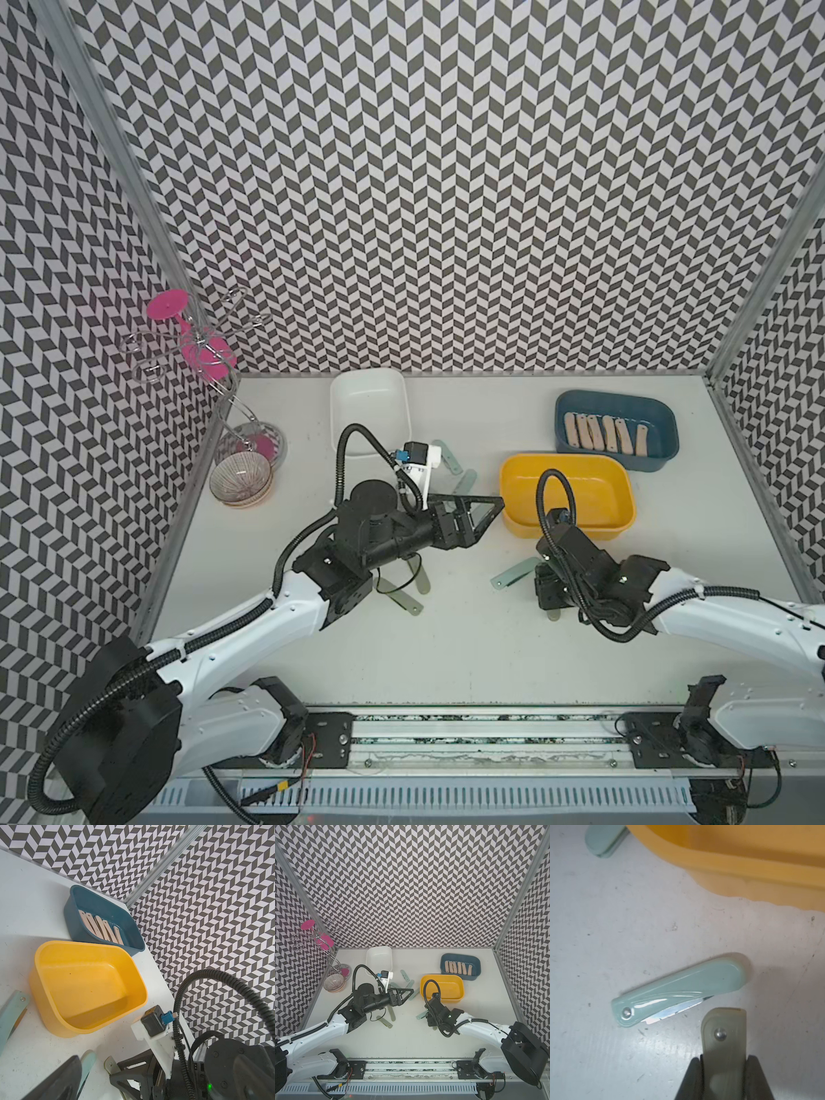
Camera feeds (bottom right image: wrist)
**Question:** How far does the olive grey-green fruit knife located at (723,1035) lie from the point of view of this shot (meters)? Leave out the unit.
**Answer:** 0.082

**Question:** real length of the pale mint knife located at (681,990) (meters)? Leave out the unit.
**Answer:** 0.099

